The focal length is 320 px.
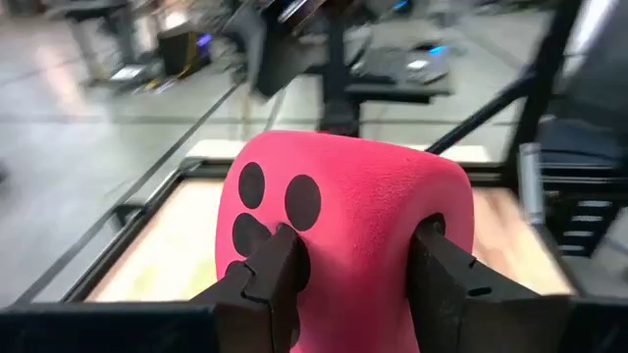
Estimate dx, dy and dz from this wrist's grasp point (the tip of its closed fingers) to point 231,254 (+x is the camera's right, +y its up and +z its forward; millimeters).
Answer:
(-43, -10, 14)

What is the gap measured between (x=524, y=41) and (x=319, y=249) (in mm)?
5912

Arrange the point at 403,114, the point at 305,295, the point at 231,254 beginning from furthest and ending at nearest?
the point at 403,114 > the point at 231,254 > the point at 305,295

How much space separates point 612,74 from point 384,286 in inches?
77.79

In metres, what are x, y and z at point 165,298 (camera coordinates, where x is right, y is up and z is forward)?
(-0.229, -0.180, 0.477)

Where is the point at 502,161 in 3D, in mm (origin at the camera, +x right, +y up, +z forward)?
(381, 37, 647)

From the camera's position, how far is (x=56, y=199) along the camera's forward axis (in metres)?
2.337

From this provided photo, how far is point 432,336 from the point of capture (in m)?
0.072

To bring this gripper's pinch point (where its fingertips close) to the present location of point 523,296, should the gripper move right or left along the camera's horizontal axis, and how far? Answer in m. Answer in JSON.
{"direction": "right", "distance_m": 0.028}

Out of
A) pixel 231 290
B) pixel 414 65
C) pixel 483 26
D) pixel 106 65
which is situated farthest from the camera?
pixel 483 26

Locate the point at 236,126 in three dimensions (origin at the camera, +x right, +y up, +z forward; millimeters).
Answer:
(-809, 543, 3227)

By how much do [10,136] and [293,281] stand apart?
450.5 cm

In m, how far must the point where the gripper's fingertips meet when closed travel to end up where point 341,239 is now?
0.024

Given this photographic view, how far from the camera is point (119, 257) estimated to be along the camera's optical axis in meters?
0.550

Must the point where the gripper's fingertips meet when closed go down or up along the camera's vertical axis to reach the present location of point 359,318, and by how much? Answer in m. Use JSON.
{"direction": "down", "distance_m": 0.018}

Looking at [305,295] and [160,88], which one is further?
[160,88]

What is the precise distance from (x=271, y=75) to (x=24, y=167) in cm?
356.2

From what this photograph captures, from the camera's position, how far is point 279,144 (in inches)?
4.24

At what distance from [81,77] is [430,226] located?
6.233 meters

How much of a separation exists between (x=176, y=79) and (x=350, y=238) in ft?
17.146

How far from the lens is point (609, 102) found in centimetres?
146.3

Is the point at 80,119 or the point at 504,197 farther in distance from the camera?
the point at 80,119

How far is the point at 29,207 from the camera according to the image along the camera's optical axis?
2.273 metres

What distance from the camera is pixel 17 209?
2.259 meters

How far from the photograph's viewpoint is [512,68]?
4.019 meters

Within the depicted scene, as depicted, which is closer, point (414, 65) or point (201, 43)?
point (414, 65)

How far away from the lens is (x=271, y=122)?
10.498 feet
